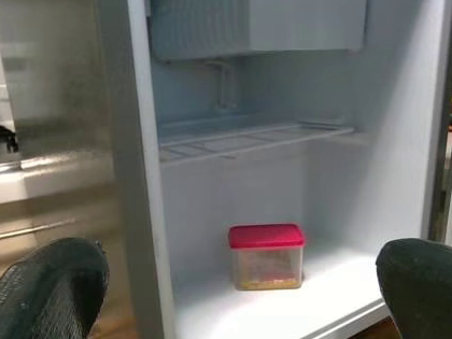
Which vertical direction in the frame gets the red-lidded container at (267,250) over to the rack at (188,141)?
up
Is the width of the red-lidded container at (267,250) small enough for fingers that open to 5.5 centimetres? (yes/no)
no
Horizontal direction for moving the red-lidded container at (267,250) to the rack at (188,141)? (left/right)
left
